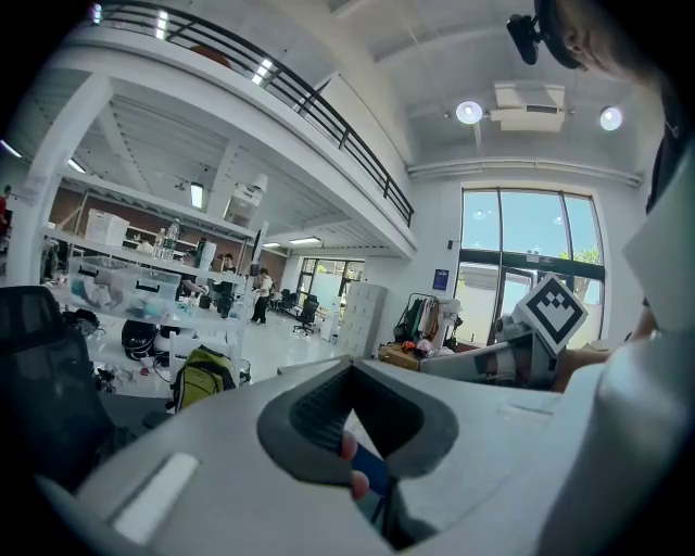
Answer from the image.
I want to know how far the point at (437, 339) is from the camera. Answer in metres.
3.015
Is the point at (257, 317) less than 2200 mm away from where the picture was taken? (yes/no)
no
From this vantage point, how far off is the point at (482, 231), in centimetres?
298.3
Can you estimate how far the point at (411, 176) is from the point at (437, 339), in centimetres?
403.8
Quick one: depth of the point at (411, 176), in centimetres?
374.7
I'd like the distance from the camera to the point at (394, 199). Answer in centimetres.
320.3
